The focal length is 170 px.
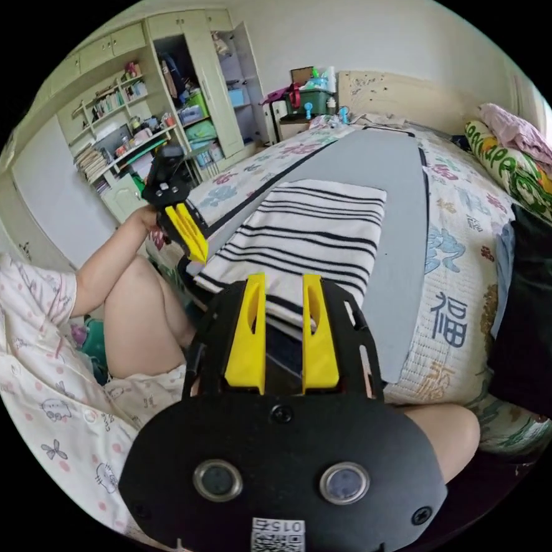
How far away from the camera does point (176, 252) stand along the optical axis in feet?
2.342

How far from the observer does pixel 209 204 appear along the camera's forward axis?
87.8cm

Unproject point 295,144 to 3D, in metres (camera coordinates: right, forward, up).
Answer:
(0.163, 1.332, 1.189)

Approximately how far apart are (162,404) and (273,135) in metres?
4.004

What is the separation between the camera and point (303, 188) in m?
0.601

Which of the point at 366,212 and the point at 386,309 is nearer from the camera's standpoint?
the point at 386,309

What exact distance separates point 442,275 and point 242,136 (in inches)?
192.83

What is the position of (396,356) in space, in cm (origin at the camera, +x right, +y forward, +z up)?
(23.3, 26.9, -15.6)

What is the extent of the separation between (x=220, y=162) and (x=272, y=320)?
155.65 inches

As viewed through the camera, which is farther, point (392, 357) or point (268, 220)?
point (268, 220)

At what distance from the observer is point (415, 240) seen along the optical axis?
40.8 centimetres

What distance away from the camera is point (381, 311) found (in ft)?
1.084

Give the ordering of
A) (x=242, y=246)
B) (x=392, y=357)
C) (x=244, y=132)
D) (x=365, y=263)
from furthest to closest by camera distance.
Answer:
(x=244, y=132) → (x=242, y=246) → (x=365, y=263) → (x=392, y=357)

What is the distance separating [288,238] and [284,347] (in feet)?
0.945

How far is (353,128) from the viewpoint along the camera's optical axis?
153.3 cm

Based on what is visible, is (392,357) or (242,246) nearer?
(392,357)

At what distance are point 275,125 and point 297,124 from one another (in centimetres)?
64.9

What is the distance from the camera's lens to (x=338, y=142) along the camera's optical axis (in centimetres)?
112.2

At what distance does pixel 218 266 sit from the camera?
1.662ft

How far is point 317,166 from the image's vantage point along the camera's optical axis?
2.758 feet

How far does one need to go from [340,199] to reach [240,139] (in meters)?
4.134

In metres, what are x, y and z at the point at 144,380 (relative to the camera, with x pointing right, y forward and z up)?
(-0.379, 0.361, -0.292)

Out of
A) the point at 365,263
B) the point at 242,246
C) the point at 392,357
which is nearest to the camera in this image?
the point at 392,357
